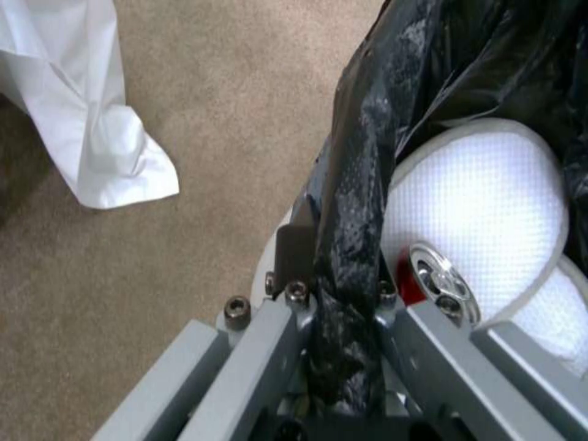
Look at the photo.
The distance from the camera to the point at 95,412 is 32.0 centimeters.
Between the point at 103,400 and the point at 71,234, the distance is 15.6 centimeters.
The distance from the camera to the point at 139,143 is 41.0 centimeters.
The Euclidean distance from the point at 51,246 to the point at 172,267 measures 13.7 centimeters.
Judging by eye, the point at 103,400 is 32.7 centimeters from the camera.
From the viewpoint of this photo, the point at 71,234 is 37.0 centimeters away.
